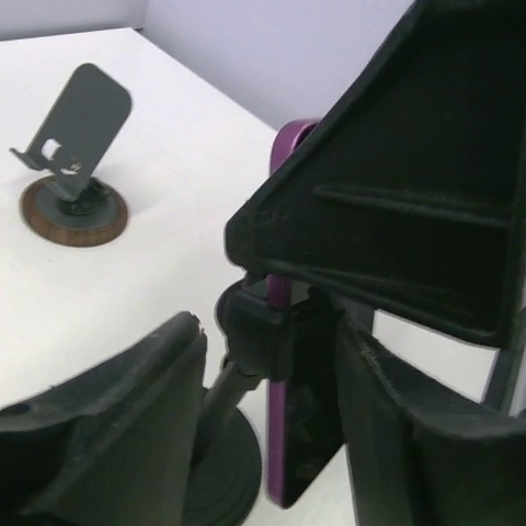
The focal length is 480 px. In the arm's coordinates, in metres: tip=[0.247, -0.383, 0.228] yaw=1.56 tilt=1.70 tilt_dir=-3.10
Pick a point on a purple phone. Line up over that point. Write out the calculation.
Purple phone: at (304, 421)
Going straight down, the gripper lands at: (267, 320)
Gap right in the picture ~ 0.024 m
Gap up in the picture ~ -0.013 m
Picture right, in the arm's axes = (cos(yaw), sin(yaw)) = (cos(1.56), sin(1.56)) = (0.011, 1.000)
Picture up, in the arm's axes = (-sin(yaw), cos(yaw)) = (-1.000, 0.011)
Move = gap right * picture right + gap up * picture up = 0.024 * (0.011, 1.000) + (-0.013) * (-1.000, 0.011) = (0.013, 0.024) m
Target = tip + move = (0.247, -0.383) + (0.013, 0.024) = (0.260, -0.359) m
Length of the move = sqrt(0.013**2 + 0.024**2) = 0.027 m
Lined up to begin with (within 0.02 m)? 0.027 >= 0.02, so no
